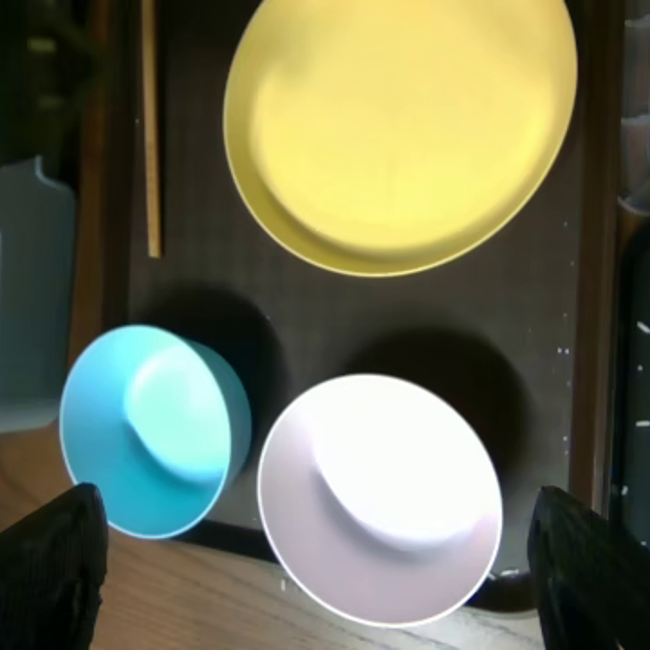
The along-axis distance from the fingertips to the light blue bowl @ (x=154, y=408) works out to 9.8 in.
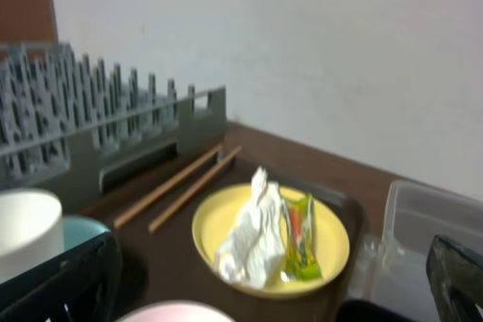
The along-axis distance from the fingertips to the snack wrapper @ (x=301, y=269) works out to 7.2 in.
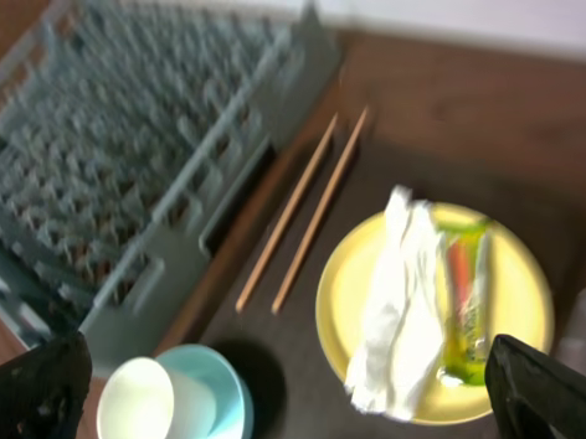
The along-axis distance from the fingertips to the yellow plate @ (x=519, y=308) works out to 7.6 in.
